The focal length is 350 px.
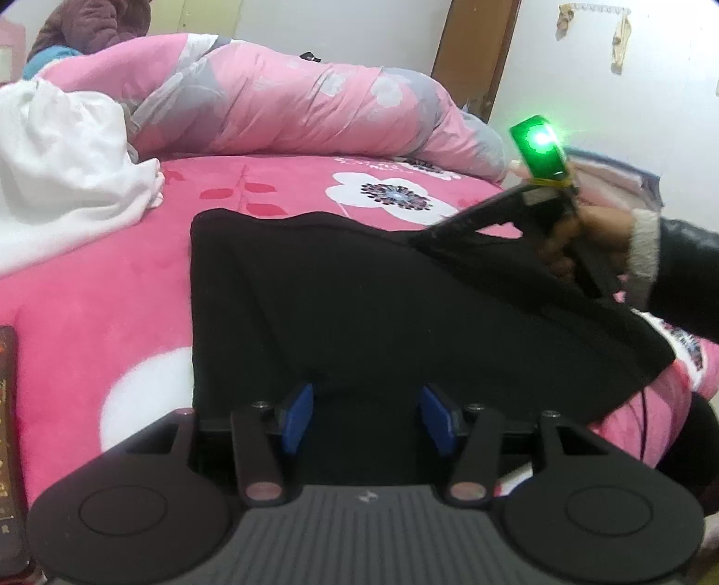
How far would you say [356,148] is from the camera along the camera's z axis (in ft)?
2.483

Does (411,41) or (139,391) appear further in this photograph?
(411,41)

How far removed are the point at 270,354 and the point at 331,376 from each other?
32 mm

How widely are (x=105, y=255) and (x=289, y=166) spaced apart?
0.414 m

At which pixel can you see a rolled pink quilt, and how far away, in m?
(294,103), 0.591 m

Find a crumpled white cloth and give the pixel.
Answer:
(62,168)

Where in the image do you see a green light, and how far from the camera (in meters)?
[540, 149], 0.219 meters

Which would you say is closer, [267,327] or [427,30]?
[267,327]

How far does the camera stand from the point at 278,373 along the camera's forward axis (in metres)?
0.155

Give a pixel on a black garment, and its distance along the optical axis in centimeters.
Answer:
(387, 308), 21.5 centimeters

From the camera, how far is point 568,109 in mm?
1408

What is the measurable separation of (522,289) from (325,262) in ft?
0.568

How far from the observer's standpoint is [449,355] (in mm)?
191

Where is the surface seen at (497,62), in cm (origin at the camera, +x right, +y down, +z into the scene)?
(90.0, -153.9, 178.1)

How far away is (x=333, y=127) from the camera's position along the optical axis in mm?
673

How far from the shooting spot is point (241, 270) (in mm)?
216

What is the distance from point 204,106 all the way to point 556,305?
59.4 centimetres

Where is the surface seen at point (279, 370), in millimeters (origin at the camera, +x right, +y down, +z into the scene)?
(-38, 36, 157)

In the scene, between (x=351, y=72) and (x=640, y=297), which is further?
(x=351, y=72)

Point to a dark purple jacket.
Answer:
(95, 25)

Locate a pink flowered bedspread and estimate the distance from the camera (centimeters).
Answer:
(109, 308), 17.3 centimeters

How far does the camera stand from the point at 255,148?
24.21 inches

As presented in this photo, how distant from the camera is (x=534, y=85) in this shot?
1.590 meters
